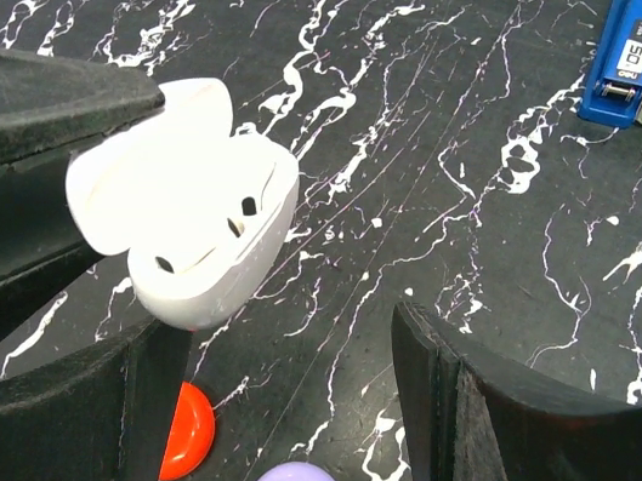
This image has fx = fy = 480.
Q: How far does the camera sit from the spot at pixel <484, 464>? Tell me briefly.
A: The depth of the spot at pixel <484, 464> is 0.074 m.
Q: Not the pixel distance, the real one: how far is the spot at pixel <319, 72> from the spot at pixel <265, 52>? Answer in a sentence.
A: A straight line from the spot at pixel <319, 72> to the spot at pixel <265, 52> would be 0.050 m long.
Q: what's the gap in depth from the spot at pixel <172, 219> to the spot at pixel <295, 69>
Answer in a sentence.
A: Relative to the spot at pixel <172, 219>, the spot at pixel <295, 69> is further back by 0.265 m.
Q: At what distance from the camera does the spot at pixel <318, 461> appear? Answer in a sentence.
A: From the lens, the spot at pixel <318, 461> is about 0.238 m away.
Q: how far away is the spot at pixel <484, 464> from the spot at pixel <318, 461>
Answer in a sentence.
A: The spot at pixel <318, 461> and the spot at pixel <484, 464> sit about 0.183 m from each other.
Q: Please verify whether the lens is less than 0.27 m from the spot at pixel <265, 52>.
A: No
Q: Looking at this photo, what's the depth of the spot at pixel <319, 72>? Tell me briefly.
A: The spot at pixel <319, 72> sits 0.357 m from the camera.
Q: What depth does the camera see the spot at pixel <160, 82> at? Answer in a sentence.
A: The spot at pixel <160, 82> is at a depth of 0.373 m.
